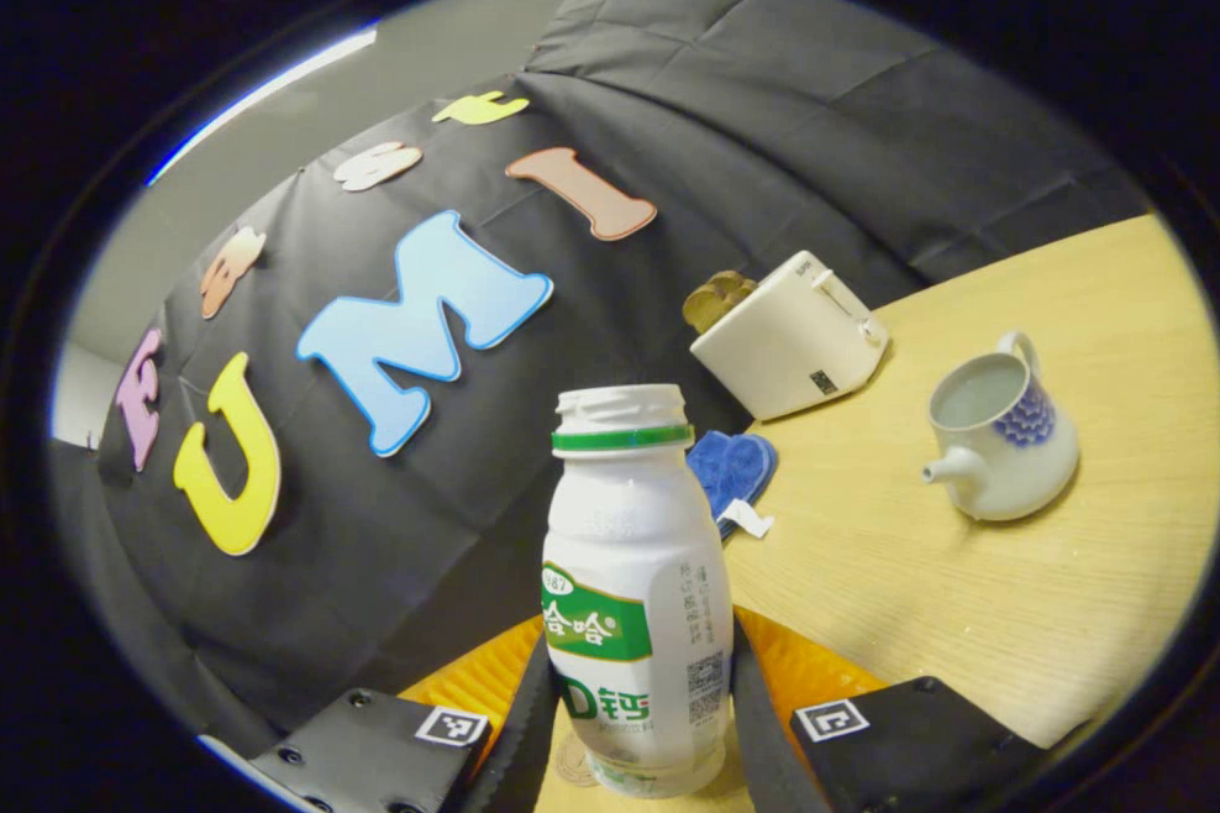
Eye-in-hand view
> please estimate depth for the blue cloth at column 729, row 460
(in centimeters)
46.7 centimeters
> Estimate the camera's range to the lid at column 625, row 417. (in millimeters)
92 millimeters
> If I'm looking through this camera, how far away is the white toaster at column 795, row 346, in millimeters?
394 millimeters
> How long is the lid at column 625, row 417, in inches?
1.2 inches
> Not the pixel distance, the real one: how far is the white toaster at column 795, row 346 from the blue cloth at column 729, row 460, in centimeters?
17.2 centimeters
